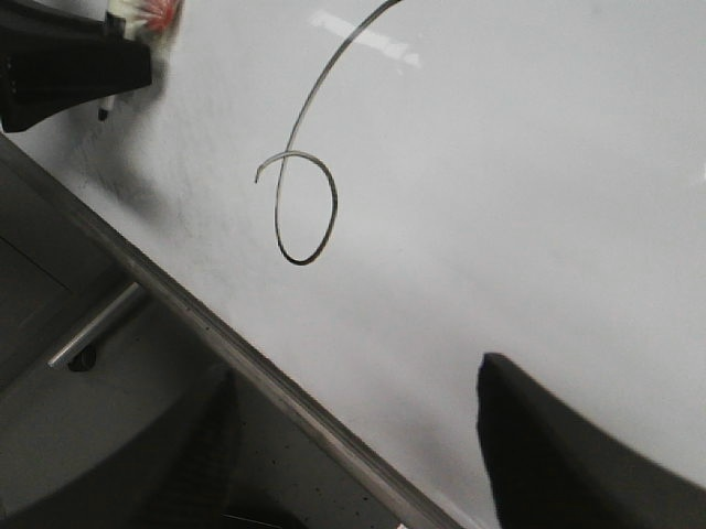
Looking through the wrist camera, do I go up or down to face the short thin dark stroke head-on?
Up
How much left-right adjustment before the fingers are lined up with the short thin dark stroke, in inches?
Left by 1.2 inches
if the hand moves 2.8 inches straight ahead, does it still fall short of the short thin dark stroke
Yes
